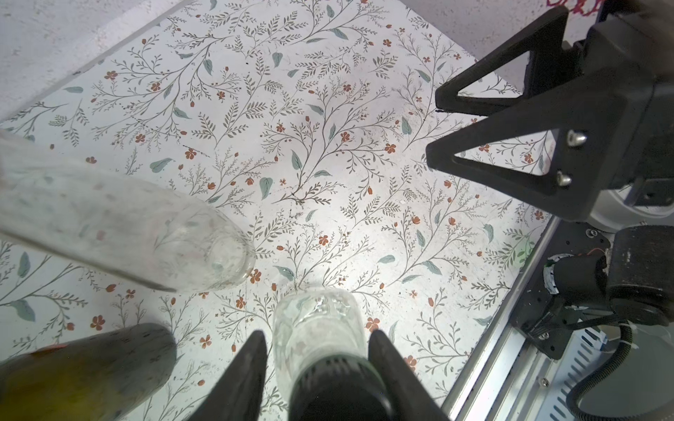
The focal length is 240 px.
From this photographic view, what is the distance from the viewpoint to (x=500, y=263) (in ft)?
1.117

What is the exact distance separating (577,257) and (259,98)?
0.503 m

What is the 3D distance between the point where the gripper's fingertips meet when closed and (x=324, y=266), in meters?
0.230

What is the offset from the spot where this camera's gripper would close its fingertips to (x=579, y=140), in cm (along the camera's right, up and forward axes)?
(11.2, 7.8, 0.6)

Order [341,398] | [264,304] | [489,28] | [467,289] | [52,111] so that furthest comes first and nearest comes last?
[489,28]
[52,111]
[467,289]
[264,304]
[341,398]

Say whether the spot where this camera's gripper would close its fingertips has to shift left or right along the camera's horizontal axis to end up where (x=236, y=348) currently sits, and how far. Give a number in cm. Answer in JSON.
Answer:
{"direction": "left", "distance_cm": 10.4}

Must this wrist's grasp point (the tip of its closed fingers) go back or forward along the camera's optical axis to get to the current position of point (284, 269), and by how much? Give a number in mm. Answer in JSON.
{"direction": "forward", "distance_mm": 224}

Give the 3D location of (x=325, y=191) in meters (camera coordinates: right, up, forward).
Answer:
(0.007, 0.023, 0.352)

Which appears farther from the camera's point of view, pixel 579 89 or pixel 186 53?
pixel 186 53

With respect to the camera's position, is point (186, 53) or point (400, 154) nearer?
point (400, 154)

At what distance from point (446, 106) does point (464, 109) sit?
14 millimetres

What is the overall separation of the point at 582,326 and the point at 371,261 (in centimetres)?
27.8

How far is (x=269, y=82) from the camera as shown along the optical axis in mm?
395

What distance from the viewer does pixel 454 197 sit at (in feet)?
1.187

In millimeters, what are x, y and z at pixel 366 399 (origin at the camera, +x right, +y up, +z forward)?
(12, -47, 62)

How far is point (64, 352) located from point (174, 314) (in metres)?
0.122

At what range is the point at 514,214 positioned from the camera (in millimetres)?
361

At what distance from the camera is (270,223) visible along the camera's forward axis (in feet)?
1.098

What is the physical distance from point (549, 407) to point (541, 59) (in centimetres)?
38.9

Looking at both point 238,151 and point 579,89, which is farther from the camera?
point 238,151

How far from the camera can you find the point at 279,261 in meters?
0.321

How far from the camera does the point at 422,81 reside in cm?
41.6

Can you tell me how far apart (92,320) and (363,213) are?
0.371 m

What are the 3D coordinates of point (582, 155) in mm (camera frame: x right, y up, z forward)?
(116, 22, 104)

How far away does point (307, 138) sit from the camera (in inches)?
14.65

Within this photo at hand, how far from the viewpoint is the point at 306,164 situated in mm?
361

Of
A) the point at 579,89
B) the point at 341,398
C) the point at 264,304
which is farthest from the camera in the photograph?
the point at 264,304
